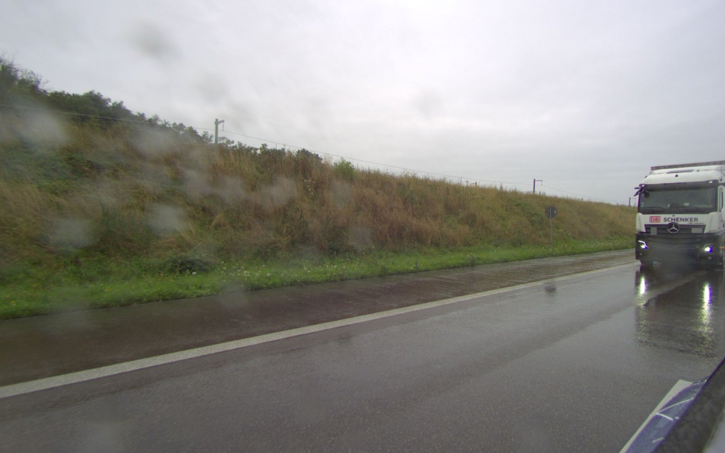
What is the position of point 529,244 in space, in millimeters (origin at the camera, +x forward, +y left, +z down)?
(23545, -10106, 1067)

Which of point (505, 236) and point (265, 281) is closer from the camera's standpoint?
point (265, 281)

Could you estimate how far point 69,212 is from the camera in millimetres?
10509

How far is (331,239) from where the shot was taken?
1512cm

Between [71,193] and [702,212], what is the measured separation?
67.1ft

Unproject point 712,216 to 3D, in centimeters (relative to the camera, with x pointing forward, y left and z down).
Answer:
(1348, -1211, -35)

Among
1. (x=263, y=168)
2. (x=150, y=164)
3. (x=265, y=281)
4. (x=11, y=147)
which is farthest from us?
(x=263, y=168)

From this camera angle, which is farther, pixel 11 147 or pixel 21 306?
pixel 11 147

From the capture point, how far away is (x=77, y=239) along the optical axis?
9.81m

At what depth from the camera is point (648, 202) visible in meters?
14.7

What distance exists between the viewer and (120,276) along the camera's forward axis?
9230mm

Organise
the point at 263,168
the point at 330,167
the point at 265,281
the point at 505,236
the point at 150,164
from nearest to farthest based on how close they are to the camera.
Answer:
the point at 265,281 → the point at 150,164 → the point at 263,168 → the point at 330,167 → the point at 505,236

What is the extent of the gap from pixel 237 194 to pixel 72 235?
585 centimetres

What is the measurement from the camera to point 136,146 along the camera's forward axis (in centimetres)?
1470

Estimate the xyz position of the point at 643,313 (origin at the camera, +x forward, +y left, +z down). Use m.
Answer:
(14.80, -10.67, 3.18)

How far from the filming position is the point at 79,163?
39.0 feet

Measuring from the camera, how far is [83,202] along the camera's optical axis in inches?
431

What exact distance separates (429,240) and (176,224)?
10.9 metres

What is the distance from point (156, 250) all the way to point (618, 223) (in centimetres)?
4453

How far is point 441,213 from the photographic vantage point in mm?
21499

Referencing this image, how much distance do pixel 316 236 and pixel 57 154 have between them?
28.0ft

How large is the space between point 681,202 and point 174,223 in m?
17.6

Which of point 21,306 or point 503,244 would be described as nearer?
point 21,306
